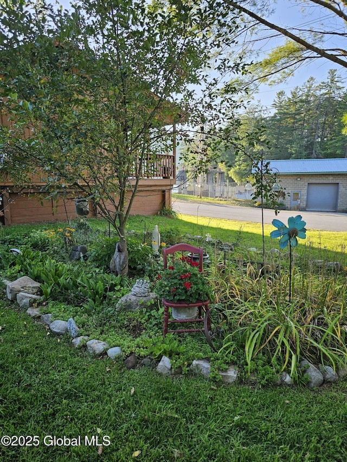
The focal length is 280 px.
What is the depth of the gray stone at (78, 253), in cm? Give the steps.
Endpoints: (70, 253), (86, 253)
True size ~ 24.5 cm
Size in pixels = 86 - 70 = 16 px
Distance from the camera = focal length * true size / size in pixels = 280 * 24.5 / 16 = 428.8 cm
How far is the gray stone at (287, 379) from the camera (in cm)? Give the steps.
Endpoints: (286, 372), (286, 385)
True size ~ 8.9 cm
Size in pixels = 385 - 372 = 13 px
Distance from the camera = focal length * true size / size in pixels = 280 * 8.9 / 13 = 191.7 cm
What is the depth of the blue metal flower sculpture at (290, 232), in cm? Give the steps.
Endpoints: (270, 232), (306, 232)
True size ~ 30.0 cm
Size in pixels = 306 - 270 = 36 px
Distance from the camera = focal length * true size / size in pixels = 280 * 30.0 / 36 = 233.3 cm
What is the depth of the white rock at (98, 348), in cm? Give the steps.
Endpoints: (86, 347), (109, 347)
True size ~ 18.1 cm
Size in pixels = 109 - 86 = 23 px
Distance from the camera = focal length * true size / size in pixels = 280 * 18.1 / 23 = 220.3 cm
